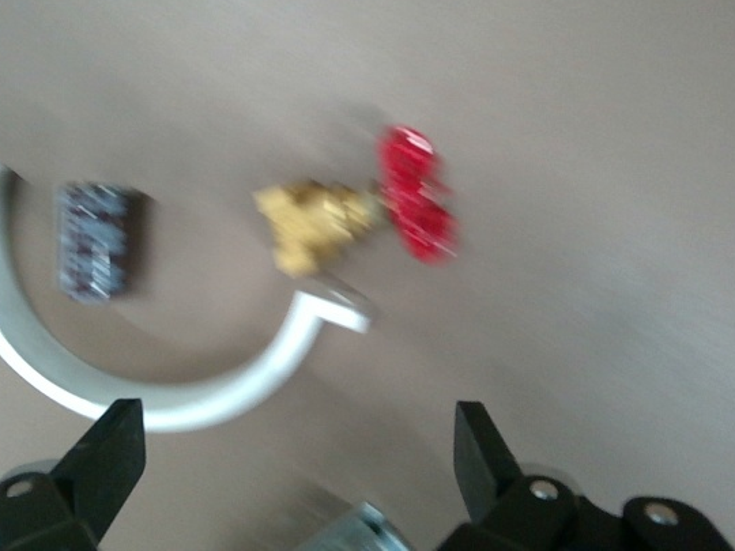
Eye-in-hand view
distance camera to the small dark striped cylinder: 8.6 in
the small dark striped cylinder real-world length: 2.0 in
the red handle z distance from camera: 7.4 in
